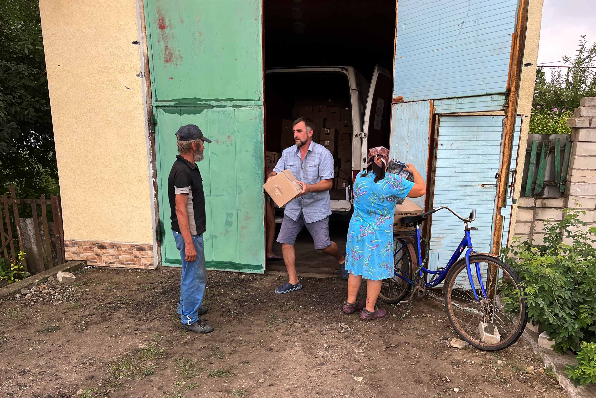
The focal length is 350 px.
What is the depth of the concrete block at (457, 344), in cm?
281.1
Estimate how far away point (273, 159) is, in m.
5.863
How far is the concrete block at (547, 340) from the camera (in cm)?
267.0
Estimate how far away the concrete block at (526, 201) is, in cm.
408.6
